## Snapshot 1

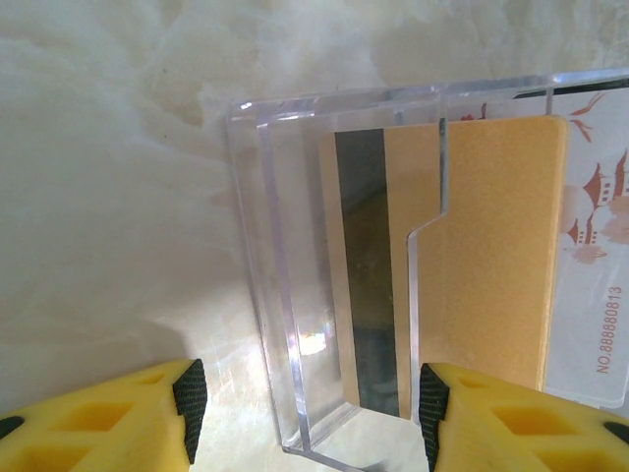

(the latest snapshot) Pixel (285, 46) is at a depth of 10 cm.
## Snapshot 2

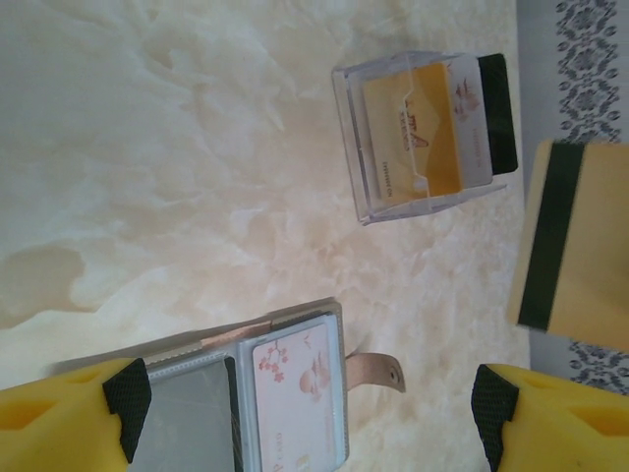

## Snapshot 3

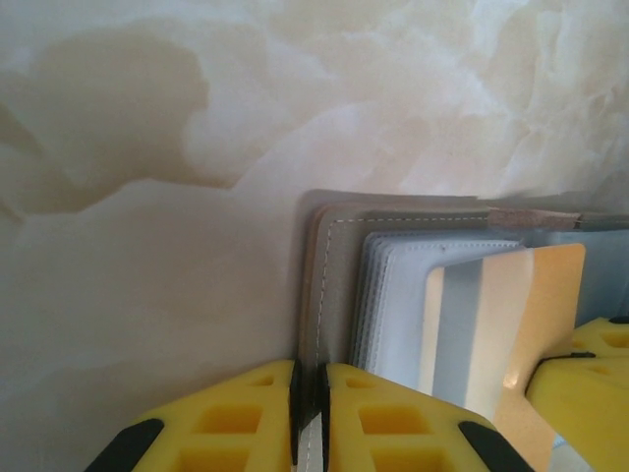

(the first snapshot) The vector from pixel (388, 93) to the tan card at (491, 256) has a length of 7 cm.
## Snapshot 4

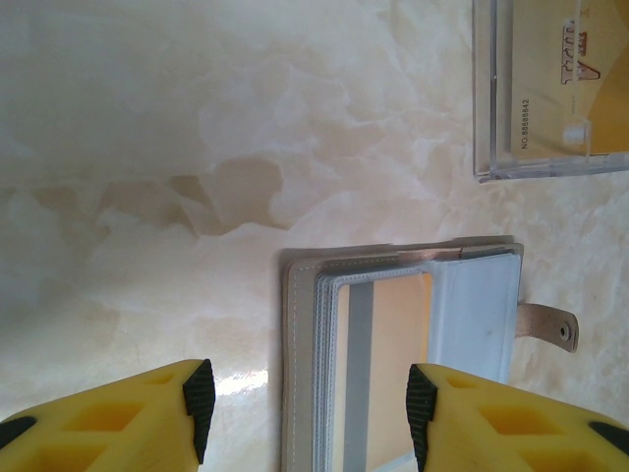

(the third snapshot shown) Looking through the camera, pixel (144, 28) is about 6 cm away.
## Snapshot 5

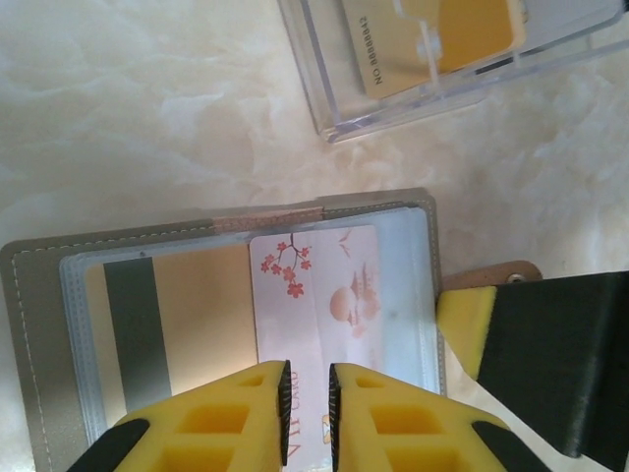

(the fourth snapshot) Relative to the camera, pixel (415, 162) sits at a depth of 18 cm.
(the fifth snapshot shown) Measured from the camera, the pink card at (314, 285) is 15 cm away.
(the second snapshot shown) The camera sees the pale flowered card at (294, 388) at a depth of 21 cm.
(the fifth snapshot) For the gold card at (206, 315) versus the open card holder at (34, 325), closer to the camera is the open card holder.
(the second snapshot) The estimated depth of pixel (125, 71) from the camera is 16 cm.
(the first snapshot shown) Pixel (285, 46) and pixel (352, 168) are 4 cm apart.
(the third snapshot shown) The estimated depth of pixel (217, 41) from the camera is 7 cm.
